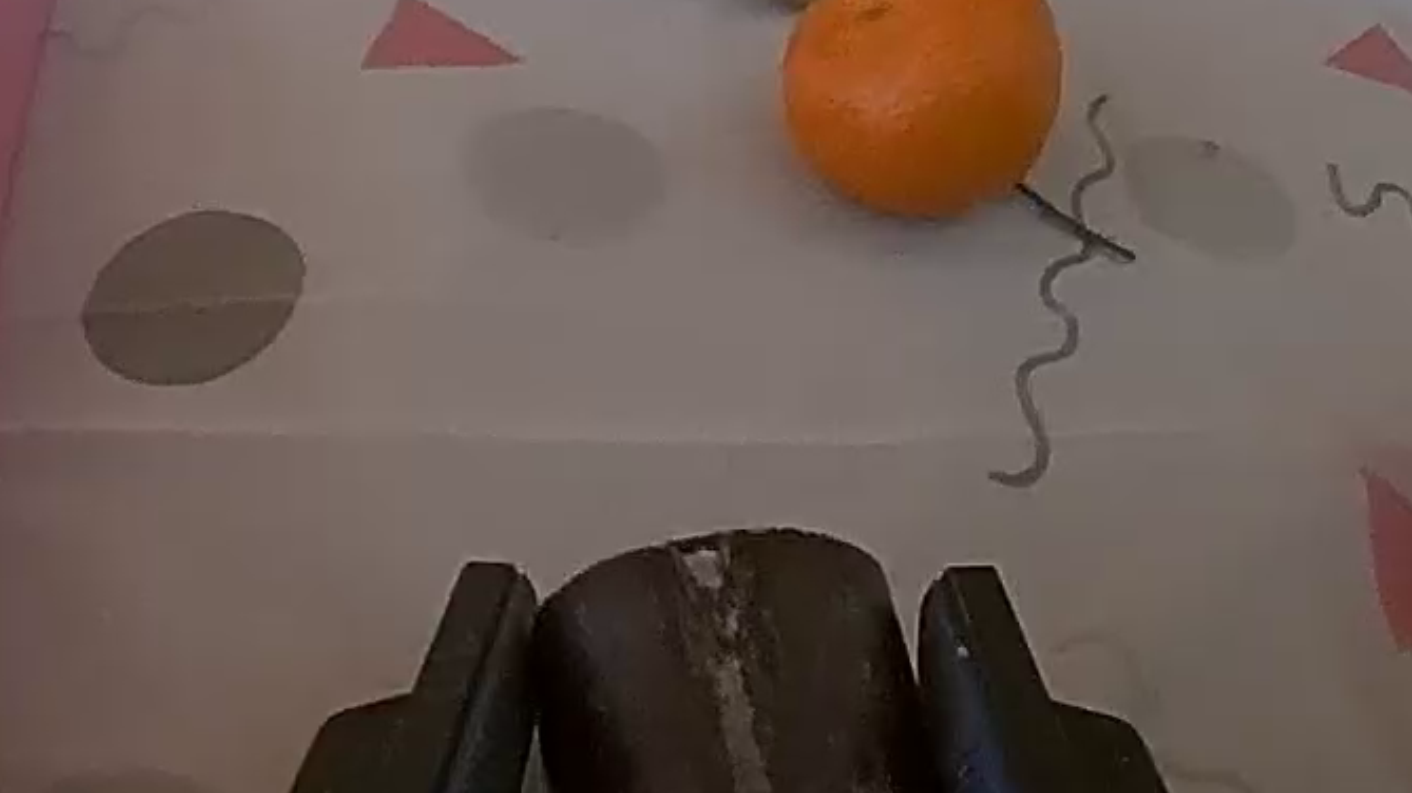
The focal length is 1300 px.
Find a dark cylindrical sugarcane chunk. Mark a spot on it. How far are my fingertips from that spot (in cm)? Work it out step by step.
Where the fingertips would meet: at (718, 596), depth: about 13.1 cm
Dark cylindrical sugarcane chunk: at (733, 745), depth: about 9.5 cm
Ahead = object depth - fingertip depth = 9.5 - 13.1 = -3.6 cm
Right of the fingertips: about 0.1 cm
Down from the fingertips: about 0.3 cm
Straight-line distance = sqrt(ahead^2 + right^2 + down^2) = sqrt((-3.6)^2 + 0.1^2 + 0.3^2) = 3.6 cm
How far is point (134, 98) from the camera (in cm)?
18.8
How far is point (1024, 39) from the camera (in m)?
0.175
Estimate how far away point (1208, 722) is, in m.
0.131
